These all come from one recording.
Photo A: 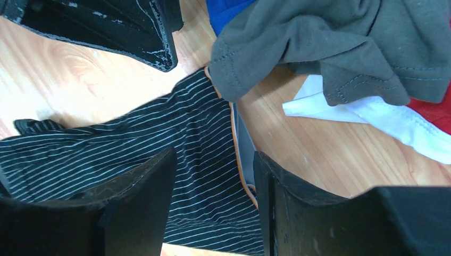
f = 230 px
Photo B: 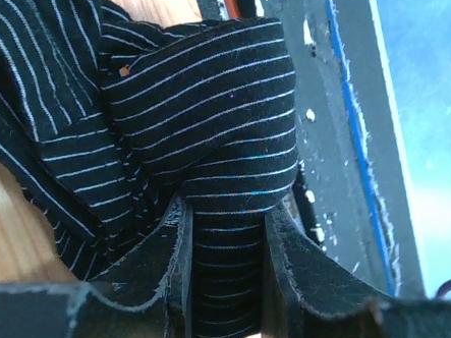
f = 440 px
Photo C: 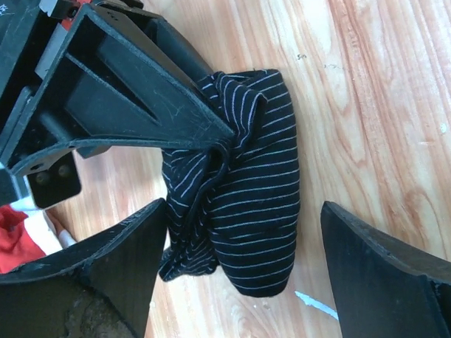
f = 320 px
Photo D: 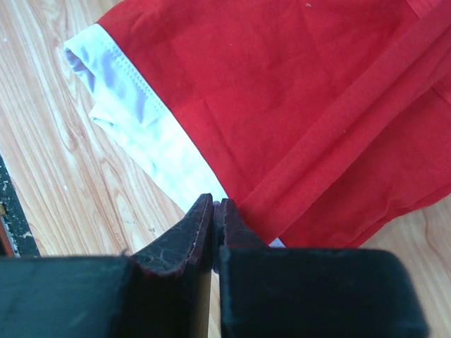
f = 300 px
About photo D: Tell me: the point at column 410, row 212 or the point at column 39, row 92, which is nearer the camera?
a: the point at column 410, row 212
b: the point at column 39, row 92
a

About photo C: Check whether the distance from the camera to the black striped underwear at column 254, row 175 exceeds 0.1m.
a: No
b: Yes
b

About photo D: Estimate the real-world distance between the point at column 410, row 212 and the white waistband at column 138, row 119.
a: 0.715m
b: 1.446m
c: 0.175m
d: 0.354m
c

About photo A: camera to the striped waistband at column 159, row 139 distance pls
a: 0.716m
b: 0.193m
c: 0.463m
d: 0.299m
b

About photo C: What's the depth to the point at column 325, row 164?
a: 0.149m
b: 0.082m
a

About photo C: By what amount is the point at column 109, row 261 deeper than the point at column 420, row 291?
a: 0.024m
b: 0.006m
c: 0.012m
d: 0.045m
a

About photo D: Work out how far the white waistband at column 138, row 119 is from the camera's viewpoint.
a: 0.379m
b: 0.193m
b

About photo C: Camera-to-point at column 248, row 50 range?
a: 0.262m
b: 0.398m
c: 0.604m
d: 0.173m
d

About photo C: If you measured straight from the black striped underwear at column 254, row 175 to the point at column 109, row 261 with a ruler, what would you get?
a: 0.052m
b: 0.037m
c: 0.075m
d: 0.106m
c

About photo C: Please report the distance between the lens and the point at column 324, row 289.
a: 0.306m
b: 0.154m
b

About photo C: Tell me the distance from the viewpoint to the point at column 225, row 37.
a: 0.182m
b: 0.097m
a

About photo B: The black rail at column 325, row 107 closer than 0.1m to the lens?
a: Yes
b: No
b

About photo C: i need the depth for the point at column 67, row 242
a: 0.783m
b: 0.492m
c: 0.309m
c

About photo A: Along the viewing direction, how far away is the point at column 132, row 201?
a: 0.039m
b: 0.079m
b

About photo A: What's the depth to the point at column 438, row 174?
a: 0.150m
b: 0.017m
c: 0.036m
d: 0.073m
a

